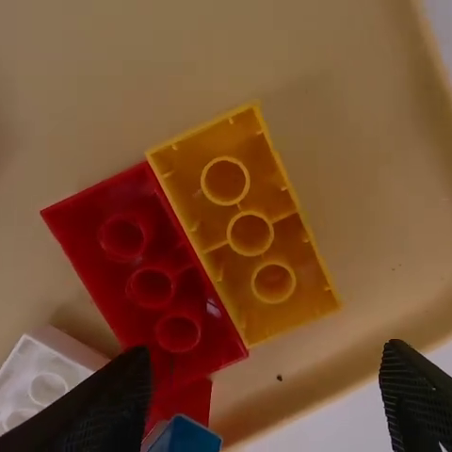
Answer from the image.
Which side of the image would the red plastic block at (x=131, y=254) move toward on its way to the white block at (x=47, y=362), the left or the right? left
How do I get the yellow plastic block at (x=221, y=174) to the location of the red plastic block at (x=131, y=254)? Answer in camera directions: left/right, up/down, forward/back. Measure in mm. 26 left, then 22 down, then 2 forward
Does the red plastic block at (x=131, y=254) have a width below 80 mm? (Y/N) Y.
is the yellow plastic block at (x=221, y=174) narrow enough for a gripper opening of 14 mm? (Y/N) N.
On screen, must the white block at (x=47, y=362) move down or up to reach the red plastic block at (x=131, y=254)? up
